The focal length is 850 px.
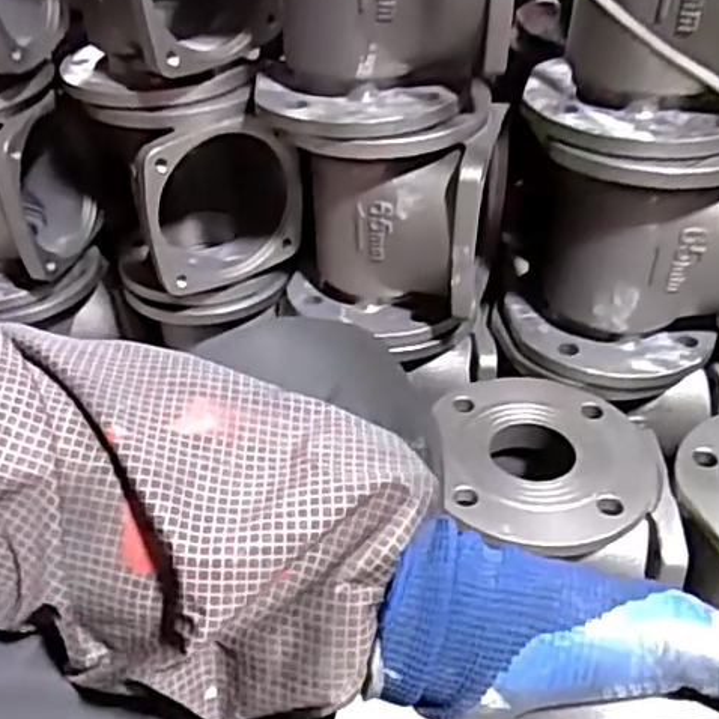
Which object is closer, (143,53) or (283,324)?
(283,324)

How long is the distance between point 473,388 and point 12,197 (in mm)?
448

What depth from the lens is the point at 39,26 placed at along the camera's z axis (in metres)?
0.744

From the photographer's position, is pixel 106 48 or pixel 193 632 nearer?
pixel 193 632

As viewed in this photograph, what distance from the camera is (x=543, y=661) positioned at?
25.8 cm

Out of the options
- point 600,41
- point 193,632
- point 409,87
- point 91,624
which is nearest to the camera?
point 193,632

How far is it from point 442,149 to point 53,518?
1.596ft

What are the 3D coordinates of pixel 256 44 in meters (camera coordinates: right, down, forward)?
(-0.089, -0.269, 0.731)

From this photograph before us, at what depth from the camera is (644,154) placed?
1.950 ft

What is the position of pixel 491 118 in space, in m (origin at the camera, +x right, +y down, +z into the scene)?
(0.104, -0.192, 0.695)

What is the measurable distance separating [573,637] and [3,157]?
65.2 centimetres

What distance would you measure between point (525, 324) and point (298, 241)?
0.784 feet

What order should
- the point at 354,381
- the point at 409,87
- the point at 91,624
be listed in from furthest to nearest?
1. the point at 409,87
2. the point at 354,381
3. the point at 91,624

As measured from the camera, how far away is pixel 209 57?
68.4 cm

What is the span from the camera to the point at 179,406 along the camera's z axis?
0.280 m

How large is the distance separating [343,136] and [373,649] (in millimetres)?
460

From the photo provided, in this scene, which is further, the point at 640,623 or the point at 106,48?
the point at 106,48

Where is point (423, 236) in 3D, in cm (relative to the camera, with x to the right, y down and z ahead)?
(5.1, -10.0, 70.3)

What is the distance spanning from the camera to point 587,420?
69.6 cm

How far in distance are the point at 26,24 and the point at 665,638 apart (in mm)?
715

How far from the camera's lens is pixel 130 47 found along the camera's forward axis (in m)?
0.704

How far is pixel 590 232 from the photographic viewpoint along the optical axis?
0.698m

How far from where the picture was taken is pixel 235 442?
278 mm
